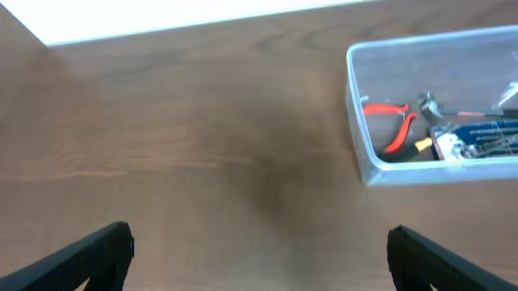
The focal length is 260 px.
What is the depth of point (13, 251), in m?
0.393
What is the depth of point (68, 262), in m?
0.066
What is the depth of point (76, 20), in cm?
56.8
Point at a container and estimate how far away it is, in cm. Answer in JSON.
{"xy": [362, 129], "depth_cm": 30.1}
